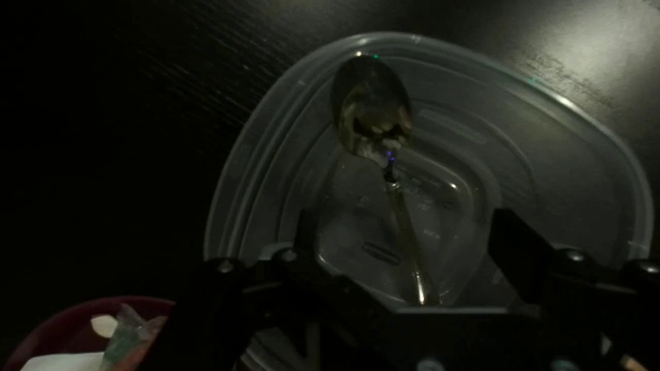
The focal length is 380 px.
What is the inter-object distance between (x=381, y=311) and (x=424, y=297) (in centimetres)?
15.6

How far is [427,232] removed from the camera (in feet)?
0.751

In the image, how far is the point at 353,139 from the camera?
0.557 feet

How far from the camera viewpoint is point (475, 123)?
0.226 m

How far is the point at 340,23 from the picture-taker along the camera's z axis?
228mm

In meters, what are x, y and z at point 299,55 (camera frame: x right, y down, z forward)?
(-0.020, -0.080, 0.230)

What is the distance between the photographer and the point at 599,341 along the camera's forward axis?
7.5 cm

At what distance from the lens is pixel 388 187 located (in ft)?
0.737

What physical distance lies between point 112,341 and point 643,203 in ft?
1.069

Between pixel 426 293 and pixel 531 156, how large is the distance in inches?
4.10

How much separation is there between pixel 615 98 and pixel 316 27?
0.181 metres

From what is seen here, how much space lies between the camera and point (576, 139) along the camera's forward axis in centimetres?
22.3

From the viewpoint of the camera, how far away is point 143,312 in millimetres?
230

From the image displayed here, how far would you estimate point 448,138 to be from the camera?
0.742 feet

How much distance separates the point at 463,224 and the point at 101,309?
23.0 centimetres

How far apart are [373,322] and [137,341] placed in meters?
0.200

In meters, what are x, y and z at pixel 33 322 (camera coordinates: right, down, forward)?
(-0.196, 0.089, 0.248)

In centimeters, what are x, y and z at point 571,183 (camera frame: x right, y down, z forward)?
(14.3, -0.2, 22.7)
